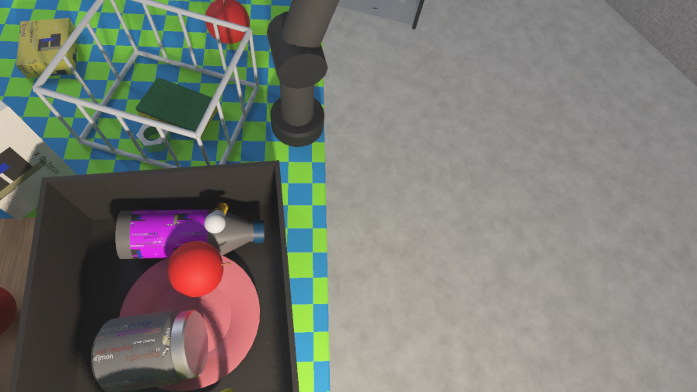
Can you tell me whether the nut at (154, 144) or the jar at (149, 350) is closer to the camera? Format: JSON
Answer:
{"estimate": "jar"}
Ranking pixel (145, 255) and the box at (44, 46) by distance from the camera, which comes out farther? Format: JSON
Answer:
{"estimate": "box at (44, 46)"}
Not the pixel distance, the real one: how far is pixel (497, 312) from the nut at (154, 144)? (in mm) Format: JSON
Answer:
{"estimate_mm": 1273}
Depth to pixel (99, 390), please. (in mm) Format: JSON
Answer:
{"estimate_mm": 510}
Determine whether pixel (127, 57) or pixel (175, 232) is closer to the camera. Format: JSON
Answer:
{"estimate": "pixel (175, 232)"}
How far is the jar at (149, 350) from the box at (44, 46)? (in mm) Format: JSON
Answer:
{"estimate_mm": 517}
how far pixel (99, 390) from the sponge at (175, 105)
(in mm) Format: JSON
Answer:
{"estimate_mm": 390}
